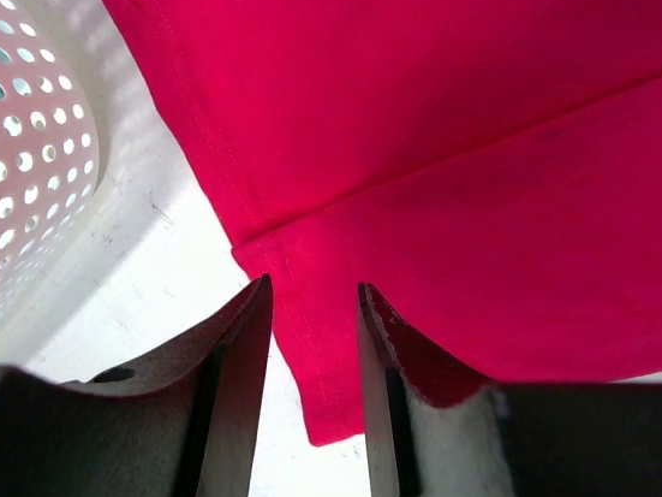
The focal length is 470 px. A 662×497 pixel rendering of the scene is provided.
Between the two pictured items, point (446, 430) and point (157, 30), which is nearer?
point (446, 430)

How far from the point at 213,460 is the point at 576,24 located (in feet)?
0.515

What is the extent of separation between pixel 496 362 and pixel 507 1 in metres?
0.138

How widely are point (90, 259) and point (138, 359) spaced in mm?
177

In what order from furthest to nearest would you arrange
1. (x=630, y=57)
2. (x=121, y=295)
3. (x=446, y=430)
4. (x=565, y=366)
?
(x=121, y=295), (x=565, y=366), (x=630, y=57), (x=446, y=430)

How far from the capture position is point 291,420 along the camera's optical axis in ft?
0.826

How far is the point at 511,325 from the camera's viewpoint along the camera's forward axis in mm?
191

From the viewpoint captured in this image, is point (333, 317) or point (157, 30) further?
point (333, 317)

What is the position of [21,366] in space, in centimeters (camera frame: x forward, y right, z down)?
(29.0, -19.2, 7.3)

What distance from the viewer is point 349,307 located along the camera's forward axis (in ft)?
0.685

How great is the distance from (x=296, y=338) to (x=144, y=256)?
0.275ft

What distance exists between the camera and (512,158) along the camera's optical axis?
0.165 m

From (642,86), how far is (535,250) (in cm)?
6.4

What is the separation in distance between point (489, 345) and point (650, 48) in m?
0.121

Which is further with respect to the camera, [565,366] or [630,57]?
[565,366]

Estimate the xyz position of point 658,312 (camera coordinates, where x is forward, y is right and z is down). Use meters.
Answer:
(0.173, 0.122, 0.024)

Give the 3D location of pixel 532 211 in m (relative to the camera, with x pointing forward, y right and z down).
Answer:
(0.171, 0.074, -0.014)

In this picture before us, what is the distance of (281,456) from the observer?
265 mm

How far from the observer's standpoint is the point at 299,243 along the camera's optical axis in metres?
0.200

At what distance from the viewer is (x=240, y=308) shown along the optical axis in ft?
0.376

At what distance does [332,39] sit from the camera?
16.4cm

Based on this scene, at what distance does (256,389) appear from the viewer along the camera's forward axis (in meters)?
0.125

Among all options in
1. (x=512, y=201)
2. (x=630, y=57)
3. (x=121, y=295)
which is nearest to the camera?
(x=630, y=57)
